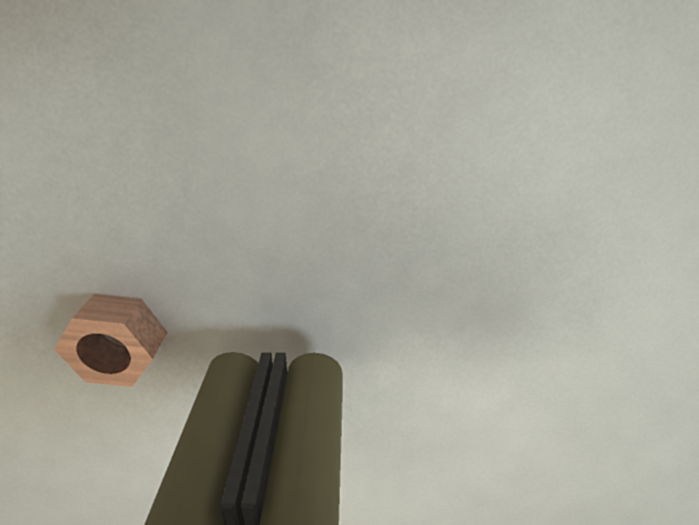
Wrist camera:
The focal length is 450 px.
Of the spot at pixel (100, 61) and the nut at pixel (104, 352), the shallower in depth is the spot at pixel (100, 61).
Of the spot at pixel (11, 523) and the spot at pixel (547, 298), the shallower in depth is the spot at pixel (547, 298).
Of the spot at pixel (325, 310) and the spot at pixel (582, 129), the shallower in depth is the spot at pixel (582, 129).
